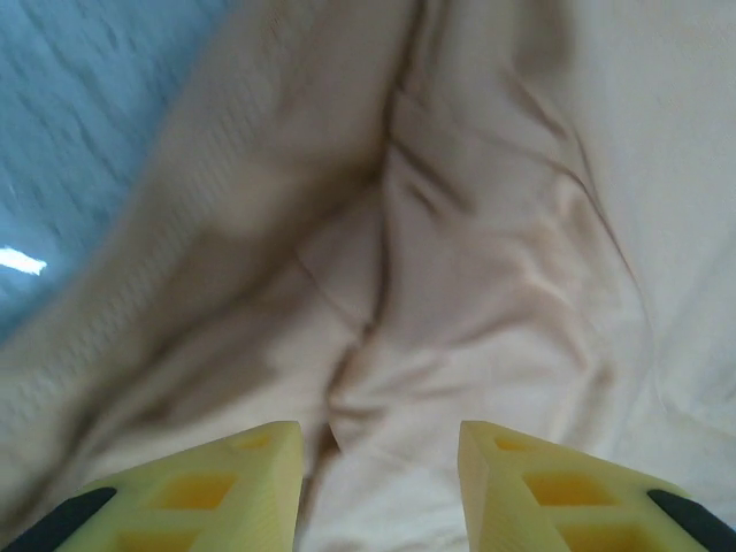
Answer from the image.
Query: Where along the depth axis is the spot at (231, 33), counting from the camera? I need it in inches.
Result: 2.9 in
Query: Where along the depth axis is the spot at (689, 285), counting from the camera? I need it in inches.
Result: 6.8 in
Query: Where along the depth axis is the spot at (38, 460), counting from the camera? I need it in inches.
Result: 3.9 in
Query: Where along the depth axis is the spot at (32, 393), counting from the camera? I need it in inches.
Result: 3.6 in
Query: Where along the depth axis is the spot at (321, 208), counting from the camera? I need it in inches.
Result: 3.8 in
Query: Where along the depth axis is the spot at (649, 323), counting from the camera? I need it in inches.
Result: 6.8 in
